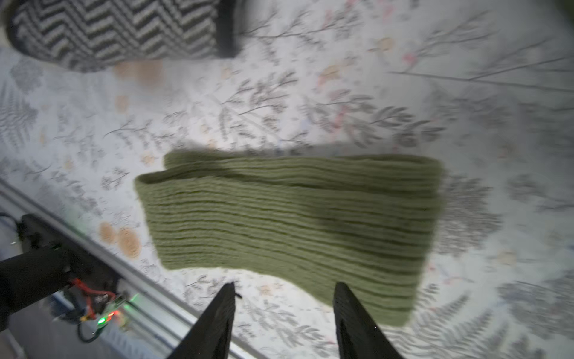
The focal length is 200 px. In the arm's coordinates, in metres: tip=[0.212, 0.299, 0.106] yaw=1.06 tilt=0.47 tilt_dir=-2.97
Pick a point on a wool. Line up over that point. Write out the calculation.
Wool: at (315, 222)
Going straight down, the gripper lands at: (310, 242)
Error right in the picture ≈ 0.003 m
Error up in the picture ≈ 0.014 m
Picture right, in the arm's axes = (cos(yaw), sin(yaw)) = (cos(1.06), sin(1.06)) = (0.489, 0.872)
Picture up, in the arm's axes = (-sin(yaw), cos(yaw)) = (-0.872, 0.489)
Move = error right · picture right + error up · picture up = 0.003 · (0.489, 0.872) + 0.014 · (-0.872, 0.489) = (-0.011, 0.009) m
New position = tip + move = (0.212, 0.299) + (-0.011, 0.009) = (0.201, 0.308) m
Distance to move = √((-0.011)² + 0.009²) = 0.014 m
Lined up already (within 0.02 m)? 0.014 < 0.02, so yes
